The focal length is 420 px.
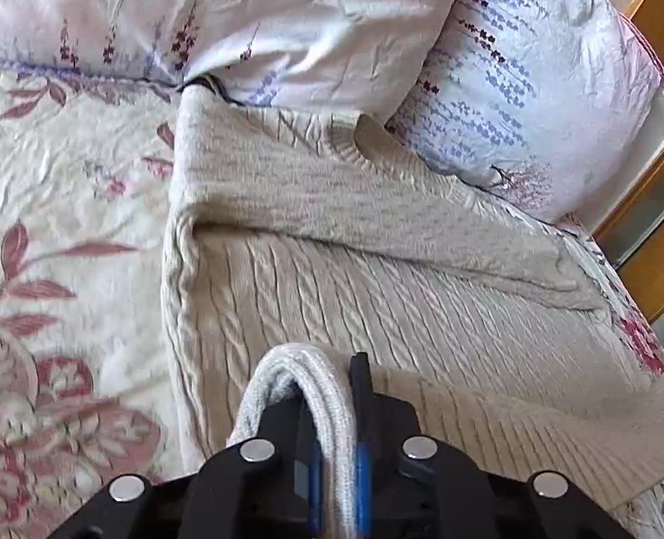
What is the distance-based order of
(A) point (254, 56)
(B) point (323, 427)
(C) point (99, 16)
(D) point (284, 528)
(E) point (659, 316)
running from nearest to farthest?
(D) point (284, 528) → (B) point (323, 427) → (C) point (99, 16) → (A) point (254, 56) → (E) point (659, 316)

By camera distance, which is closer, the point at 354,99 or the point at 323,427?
the point at 323,427

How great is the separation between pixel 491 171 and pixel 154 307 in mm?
458

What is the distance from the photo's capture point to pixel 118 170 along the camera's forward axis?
241mm

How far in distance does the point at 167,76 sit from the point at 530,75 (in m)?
0.39

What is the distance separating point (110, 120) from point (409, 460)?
0.990 feet

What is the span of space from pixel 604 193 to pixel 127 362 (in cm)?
95.4

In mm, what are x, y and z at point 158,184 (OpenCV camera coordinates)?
(-112, -54, 252)

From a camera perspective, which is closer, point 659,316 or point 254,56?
point 254,56

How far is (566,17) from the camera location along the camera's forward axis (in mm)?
395

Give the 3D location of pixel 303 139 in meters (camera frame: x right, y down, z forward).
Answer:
(-0.027, -0.120, 0.376)

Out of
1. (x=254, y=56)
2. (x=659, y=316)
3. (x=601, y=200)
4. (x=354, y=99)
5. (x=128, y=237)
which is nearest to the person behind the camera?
(x=128, y=237)

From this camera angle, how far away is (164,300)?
0.18 meters

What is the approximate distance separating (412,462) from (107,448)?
12.0 cm

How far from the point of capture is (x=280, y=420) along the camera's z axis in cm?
9.4

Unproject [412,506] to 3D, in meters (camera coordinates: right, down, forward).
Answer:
(0.015, 0.044, 0.069)

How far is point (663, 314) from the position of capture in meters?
1.43

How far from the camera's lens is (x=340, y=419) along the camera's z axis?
90 mm

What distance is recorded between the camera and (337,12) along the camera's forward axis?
0.30 meters

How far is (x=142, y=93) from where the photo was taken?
307mm

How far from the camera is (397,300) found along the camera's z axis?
0.28 meters

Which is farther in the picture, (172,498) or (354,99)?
(354,99)

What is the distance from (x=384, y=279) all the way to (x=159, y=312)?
15.7cm
